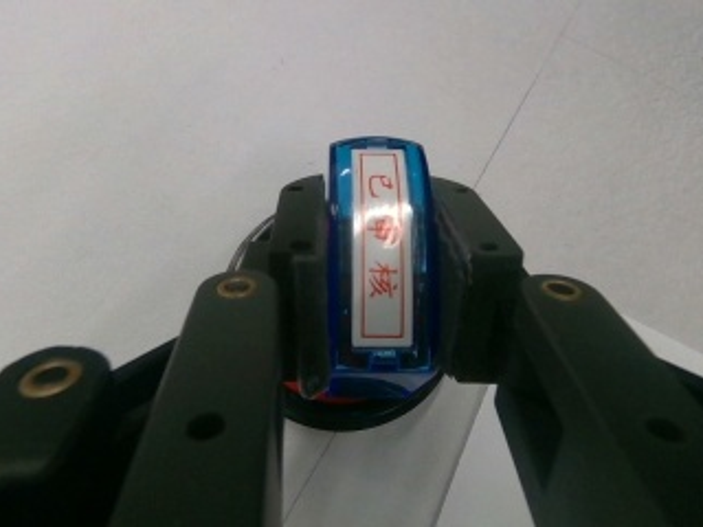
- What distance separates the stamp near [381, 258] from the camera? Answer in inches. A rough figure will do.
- 4 inches
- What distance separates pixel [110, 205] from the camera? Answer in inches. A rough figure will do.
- 6 inches
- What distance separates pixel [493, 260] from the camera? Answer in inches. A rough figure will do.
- 3 inches
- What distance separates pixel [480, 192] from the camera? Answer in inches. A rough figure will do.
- 7 inches
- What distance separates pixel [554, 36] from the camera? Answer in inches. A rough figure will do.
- 8 inches
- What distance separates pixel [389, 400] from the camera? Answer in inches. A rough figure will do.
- 5 inches
